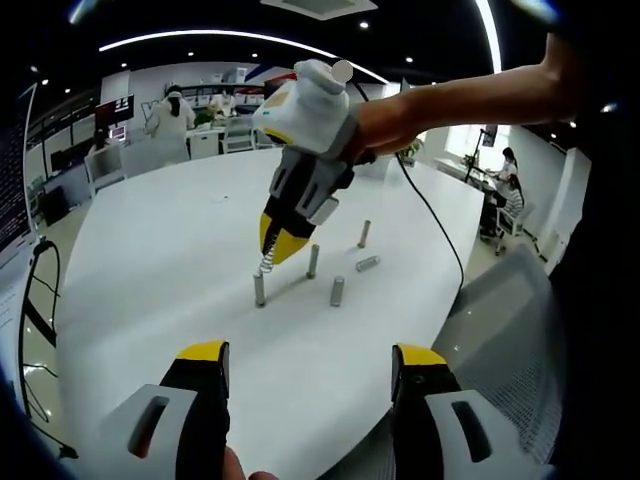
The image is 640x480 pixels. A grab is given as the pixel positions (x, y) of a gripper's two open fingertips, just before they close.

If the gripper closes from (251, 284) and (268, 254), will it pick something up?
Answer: Yes

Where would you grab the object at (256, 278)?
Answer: [[241, 264], [287, 278]]

